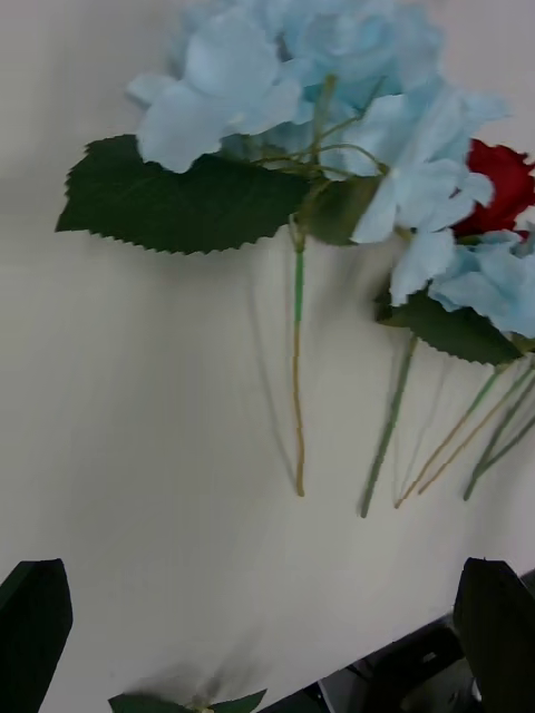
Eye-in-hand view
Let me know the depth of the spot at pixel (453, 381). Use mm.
About 408 mm

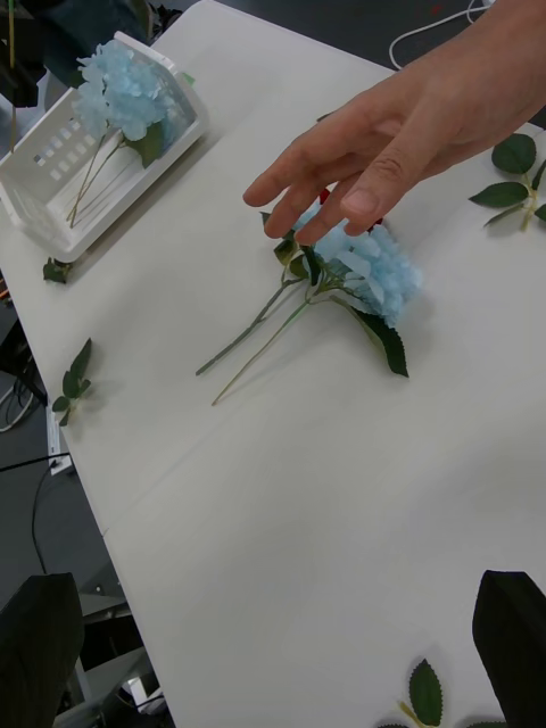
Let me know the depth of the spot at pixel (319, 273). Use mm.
About 502 mm

